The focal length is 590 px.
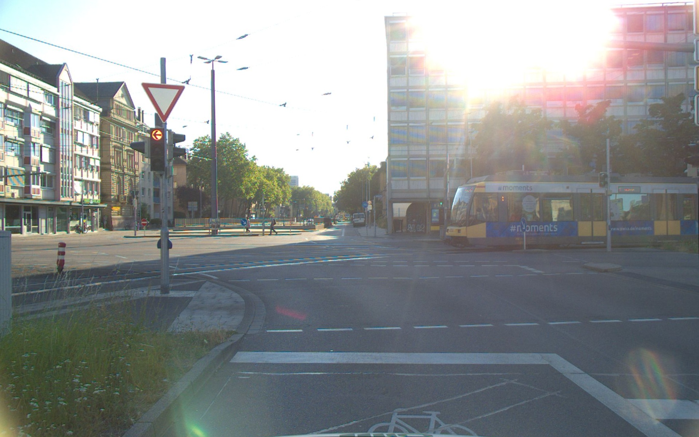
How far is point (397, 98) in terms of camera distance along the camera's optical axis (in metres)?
55.3

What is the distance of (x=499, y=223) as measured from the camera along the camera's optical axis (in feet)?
85.7

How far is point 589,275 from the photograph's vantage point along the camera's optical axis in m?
15.4

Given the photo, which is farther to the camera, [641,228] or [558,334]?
[641,228]

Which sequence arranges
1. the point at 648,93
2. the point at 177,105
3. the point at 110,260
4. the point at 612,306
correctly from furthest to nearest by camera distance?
the point at 648,93 > the point at 110,260 > the point at 177,105 > the point at 612,306

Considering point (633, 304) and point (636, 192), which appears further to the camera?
point (636, 192)

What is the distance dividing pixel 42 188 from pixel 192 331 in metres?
68.3

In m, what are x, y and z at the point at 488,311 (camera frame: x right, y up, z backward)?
(2.19, -1.52, -9.69)

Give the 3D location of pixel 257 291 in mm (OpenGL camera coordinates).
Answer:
(-2034, -1515, -12280)

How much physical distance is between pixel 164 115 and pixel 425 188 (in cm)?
4481

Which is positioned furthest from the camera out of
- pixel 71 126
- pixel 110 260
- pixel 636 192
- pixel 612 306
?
pixel 71 126

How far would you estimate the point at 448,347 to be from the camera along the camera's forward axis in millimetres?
7025

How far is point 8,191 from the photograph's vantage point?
57.8 metres

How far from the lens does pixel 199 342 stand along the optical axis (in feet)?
20.6

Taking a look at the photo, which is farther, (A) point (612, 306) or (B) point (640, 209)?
(B) point (640, 209)

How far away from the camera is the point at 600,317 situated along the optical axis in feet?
30.1

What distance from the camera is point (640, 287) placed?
12865 millimetres

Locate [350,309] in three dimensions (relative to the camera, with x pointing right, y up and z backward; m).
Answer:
(-0.07, -1.50, -9.85)

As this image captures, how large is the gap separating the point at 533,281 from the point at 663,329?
19.3 ft

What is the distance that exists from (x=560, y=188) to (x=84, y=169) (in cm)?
6670

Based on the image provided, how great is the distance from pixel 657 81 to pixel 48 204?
6398 cm

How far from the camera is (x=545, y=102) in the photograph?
178ft

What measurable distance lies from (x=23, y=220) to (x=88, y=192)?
15.7 meters
